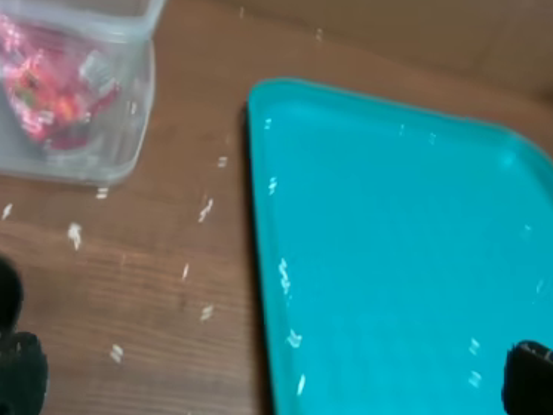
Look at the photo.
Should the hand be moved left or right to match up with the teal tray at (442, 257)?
I'm going with right.
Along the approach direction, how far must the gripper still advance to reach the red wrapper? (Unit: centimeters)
About 20.5 cm, forward only.
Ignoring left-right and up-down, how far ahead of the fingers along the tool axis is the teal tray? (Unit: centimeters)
Still 20.5 cm.
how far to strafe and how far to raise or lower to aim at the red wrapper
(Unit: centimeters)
Move the gripper 12.5 cm to the left and 0.6 cm up.
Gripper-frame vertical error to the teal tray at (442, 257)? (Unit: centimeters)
The gripper's vertical error to the teal tray at (442, 257), expressed in its own frame, is 11.4 cm down.
